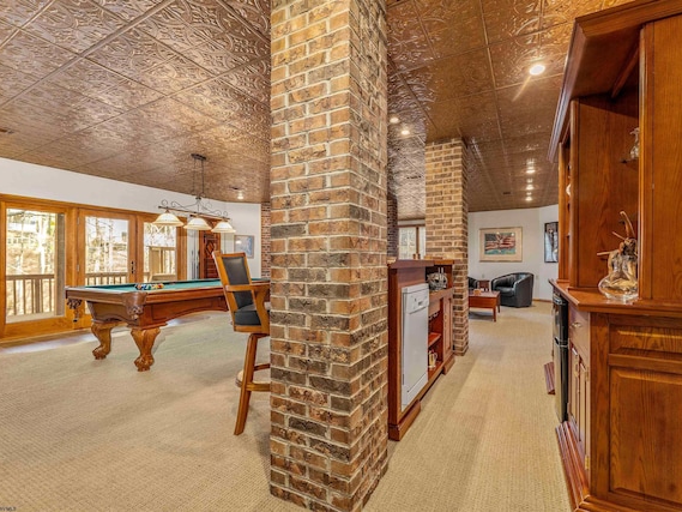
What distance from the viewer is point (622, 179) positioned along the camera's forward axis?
74.4 inches

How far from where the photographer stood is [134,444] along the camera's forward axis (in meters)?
2.08

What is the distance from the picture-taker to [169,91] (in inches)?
114

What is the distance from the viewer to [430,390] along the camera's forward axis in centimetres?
287

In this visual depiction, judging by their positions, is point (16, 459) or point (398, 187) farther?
point (398, 187)

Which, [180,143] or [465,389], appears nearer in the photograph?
[465,389]

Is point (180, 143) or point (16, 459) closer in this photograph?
point (16, 459)

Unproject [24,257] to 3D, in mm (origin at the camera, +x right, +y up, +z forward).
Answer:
(-4984, -19, 5227)

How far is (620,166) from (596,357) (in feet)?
4.16

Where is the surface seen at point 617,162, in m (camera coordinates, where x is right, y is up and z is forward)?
(1.63, 0.55, 1.88)

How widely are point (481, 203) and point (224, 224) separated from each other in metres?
6.50

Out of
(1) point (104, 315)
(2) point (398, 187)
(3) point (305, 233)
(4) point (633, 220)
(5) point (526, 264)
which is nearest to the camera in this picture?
(3) point (305, 233)

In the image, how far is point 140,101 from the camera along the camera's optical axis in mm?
3069

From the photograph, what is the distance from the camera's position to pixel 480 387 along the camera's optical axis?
2889 mm

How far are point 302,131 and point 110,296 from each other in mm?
2899

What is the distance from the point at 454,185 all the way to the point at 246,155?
2.90 m

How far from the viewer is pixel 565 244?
278 cm

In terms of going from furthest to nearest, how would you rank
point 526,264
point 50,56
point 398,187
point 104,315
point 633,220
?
point 526,264
point 398,187
point 104,315
point 50,56
point 633,220

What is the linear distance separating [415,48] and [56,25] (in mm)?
2294

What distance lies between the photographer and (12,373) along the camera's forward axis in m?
3.39

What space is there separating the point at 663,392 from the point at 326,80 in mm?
1840

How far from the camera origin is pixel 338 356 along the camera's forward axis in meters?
1.40

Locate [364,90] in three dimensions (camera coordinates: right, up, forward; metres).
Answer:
(0.11, 0.77, 1.52)
